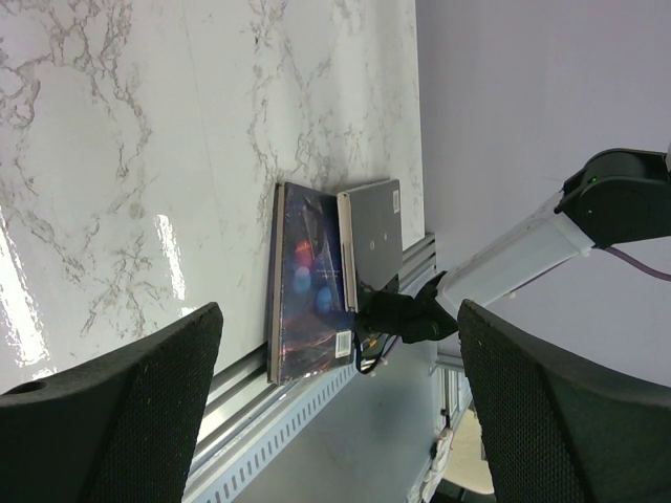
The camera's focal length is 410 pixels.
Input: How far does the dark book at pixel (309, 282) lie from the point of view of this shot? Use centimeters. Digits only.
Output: 47.1
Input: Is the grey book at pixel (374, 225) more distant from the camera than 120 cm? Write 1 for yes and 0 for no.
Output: 0
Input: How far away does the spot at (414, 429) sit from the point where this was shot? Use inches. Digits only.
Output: 33.7
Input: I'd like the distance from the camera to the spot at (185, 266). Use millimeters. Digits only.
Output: 357
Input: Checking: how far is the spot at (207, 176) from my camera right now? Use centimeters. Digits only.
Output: 37.0
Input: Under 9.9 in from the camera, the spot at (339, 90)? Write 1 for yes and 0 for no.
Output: 0
